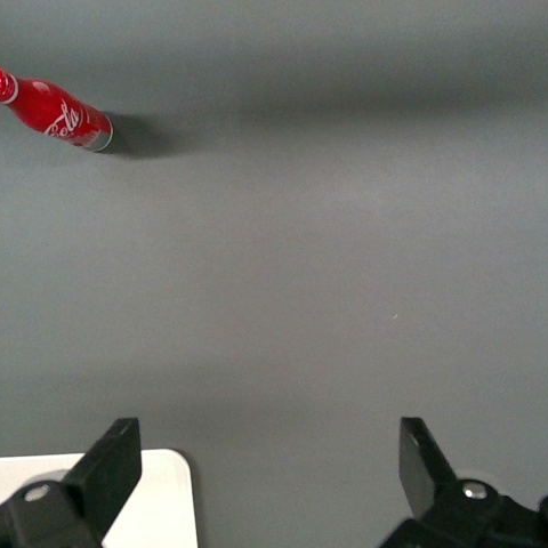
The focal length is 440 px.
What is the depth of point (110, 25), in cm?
55.1
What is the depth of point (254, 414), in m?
0.587
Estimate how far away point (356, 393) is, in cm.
58.3
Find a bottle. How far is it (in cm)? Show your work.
Position in the image: (42, 105)
Edge pixels: (31, 127), (52, 85)
Size in the image = √((52 - 31)² + (127 - 85)²) = 47 px
Actual size ≈ 4.9 cm
Distance = focal length × actual size / size in the image = 440 × 4.9 / 47 = 45.9 cm
